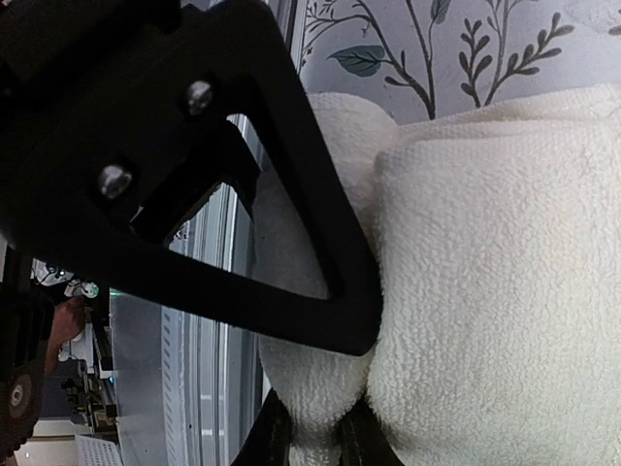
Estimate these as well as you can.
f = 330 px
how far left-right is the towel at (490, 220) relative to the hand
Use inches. Right by 1.5 in
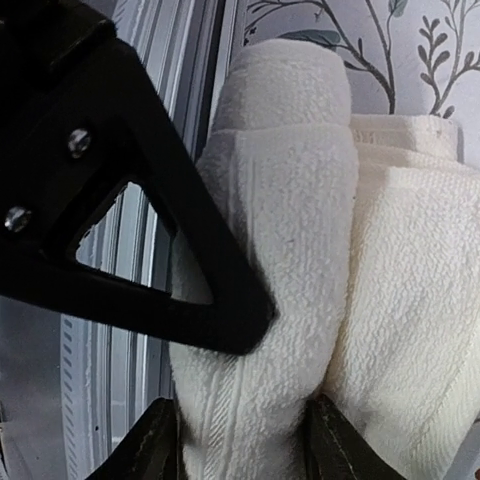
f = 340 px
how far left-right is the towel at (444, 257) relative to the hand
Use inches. Right by 2.0 in
